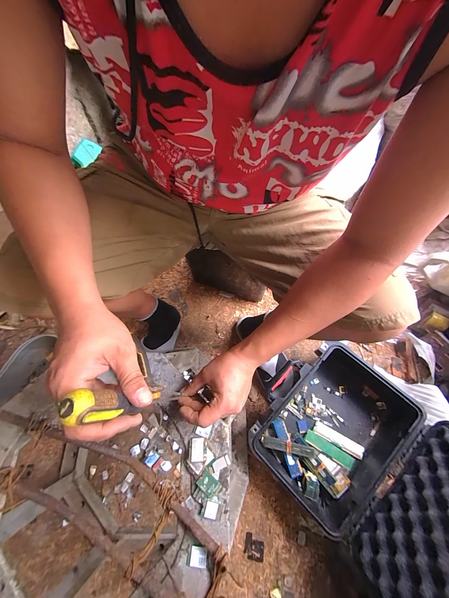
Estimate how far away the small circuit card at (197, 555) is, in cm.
28.9
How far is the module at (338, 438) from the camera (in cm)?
61.1
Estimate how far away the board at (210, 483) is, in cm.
31.2
